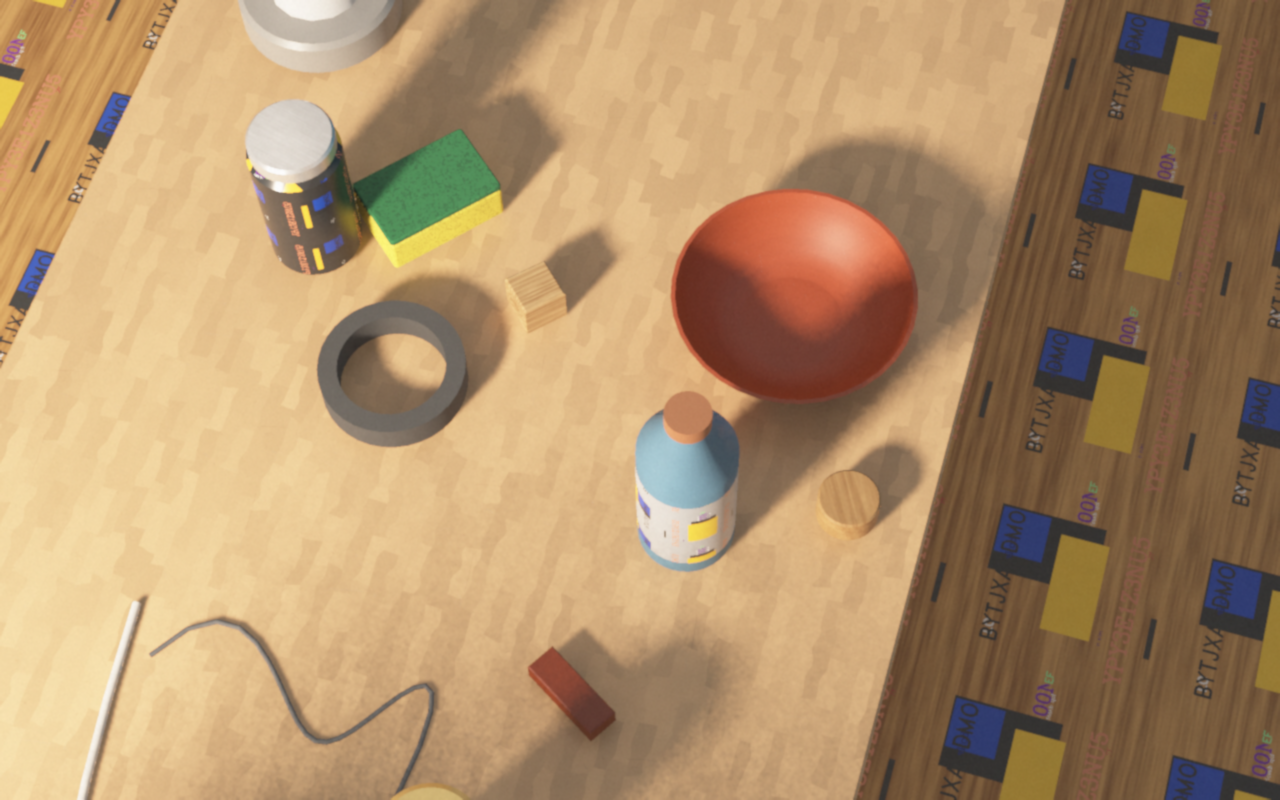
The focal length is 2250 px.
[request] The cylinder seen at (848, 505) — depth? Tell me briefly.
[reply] 151 centimeters.
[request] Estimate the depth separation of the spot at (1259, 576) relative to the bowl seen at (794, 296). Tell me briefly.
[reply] Roughly 56 centimeters farther from the camera.
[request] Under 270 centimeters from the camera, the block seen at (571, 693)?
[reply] yes
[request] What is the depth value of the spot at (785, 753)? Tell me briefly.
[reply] Roughly 145 centimeters.
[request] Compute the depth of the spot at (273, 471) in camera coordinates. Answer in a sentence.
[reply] I'd say 155 centimeters.
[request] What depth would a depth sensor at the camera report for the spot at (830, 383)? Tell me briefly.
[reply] Approximately 156 centimeters.
